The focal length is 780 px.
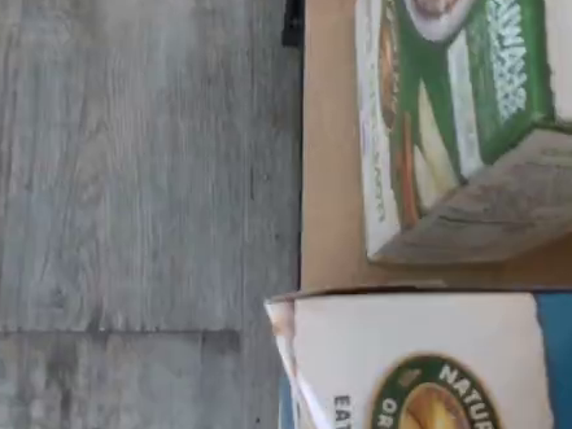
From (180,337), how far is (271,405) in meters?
0.061

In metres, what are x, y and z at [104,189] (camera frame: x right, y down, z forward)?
(-0.102, -0.014, 0.442)

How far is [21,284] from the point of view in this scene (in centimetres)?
42.8

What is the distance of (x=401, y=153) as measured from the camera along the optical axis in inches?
10.78

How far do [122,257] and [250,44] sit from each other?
0.146 m

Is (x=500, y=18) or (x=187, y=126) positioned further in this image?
(x=187, y=126)

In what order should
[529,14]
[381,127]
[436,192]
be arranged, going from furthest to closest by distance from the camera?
1. [381,127]
2. [436,192]
3. [529,14]

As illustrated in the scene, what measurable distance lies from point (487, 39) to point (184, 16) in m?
0.311

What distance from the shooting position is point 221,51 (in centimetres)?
46.2

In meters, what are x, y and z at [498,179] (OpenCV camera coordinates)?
(0.055, -0.009, 0.203)

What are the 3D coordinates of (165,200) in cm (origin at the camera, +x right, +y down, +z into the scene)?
(-6.8, -0.8, 44.1)

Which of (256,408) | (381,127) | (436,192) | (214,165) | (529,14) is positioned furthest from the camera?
(214,165)

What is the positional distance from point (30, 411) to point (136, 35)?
219mm

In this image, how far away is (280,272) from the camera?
43.4 centimetres

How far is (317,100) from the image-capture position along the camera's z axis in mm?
375

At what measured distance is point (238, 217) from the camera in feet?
1.446

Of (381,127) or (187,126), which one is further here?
(187,126)

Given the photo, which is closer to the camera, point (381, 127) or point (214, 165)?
point (381, 127)

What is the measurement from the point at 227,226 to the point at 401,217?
0.174 m

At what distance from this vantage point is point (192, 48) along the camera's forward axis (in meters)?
0.462

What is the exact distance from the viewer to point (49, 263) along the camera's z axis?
0.431 m

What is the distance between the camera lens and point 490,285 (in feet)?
1.178

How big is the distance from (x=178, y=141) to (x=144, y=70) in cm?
4.8
